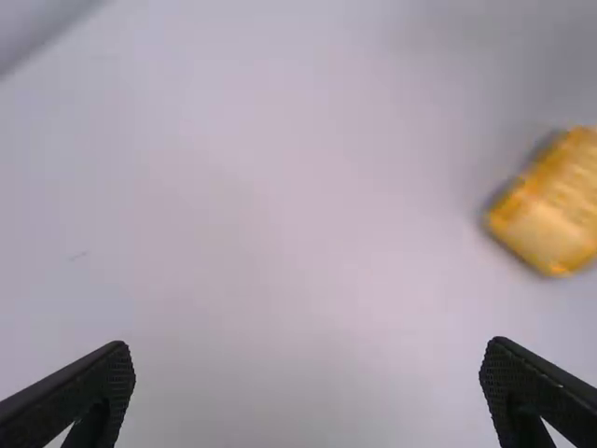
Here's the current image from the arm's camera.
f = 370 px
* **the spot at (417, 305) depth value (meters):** 0.222
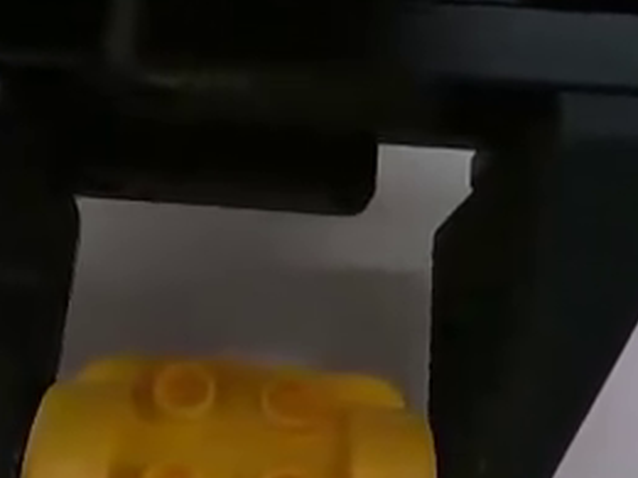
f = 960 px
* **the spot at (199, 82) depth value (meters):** 0.107
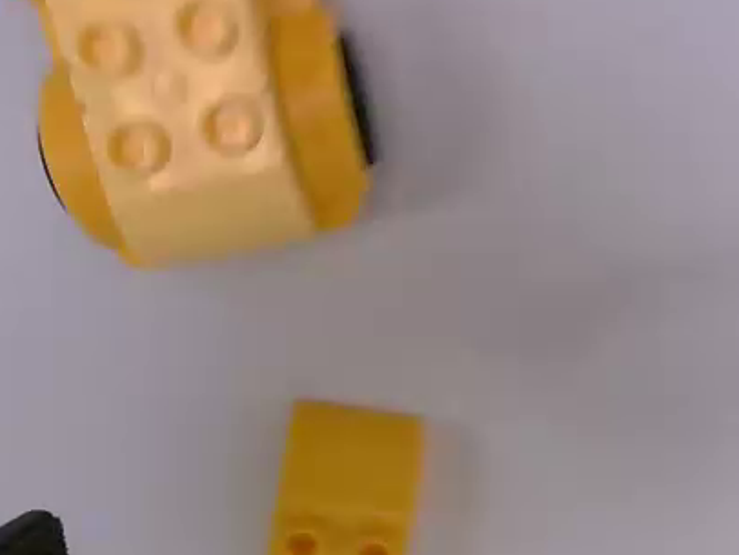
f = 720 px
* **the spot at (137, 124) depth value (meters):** 0.126
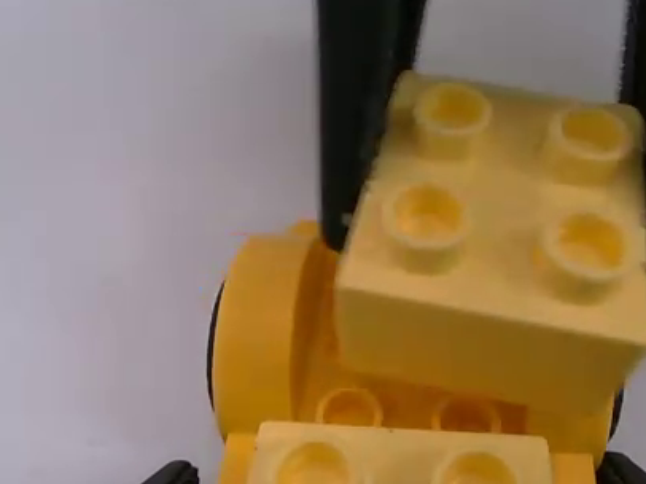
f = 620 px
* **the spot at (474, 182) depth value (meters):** 0.070
